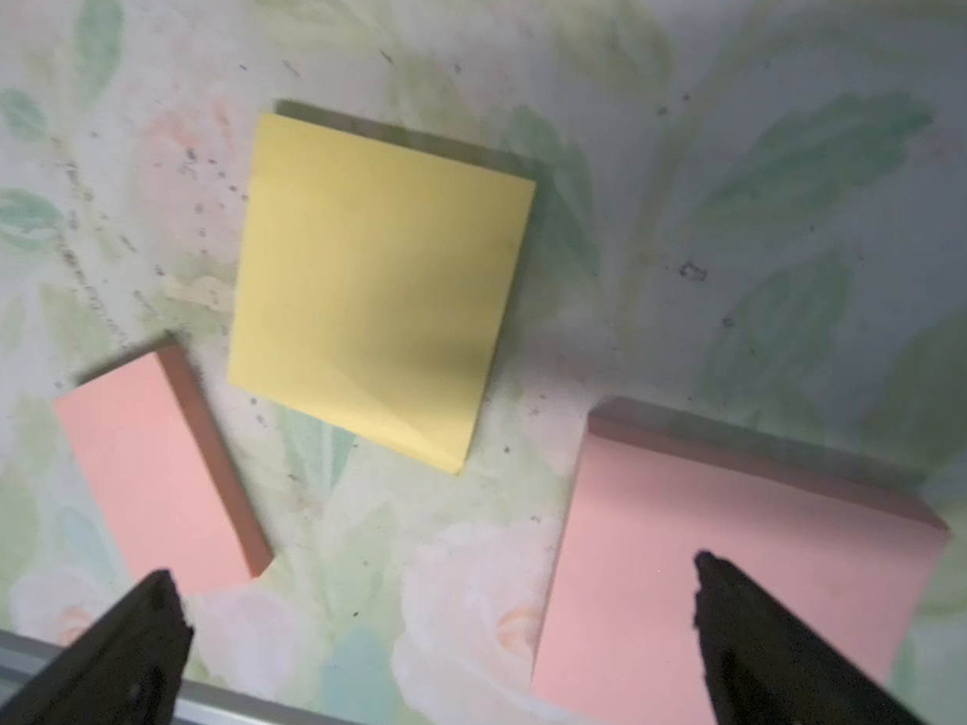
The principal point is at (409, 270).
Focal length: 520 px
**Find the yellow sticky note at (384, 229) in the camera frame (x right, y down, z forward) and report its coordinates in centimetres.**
(-1.1, -1.5, 14.1)

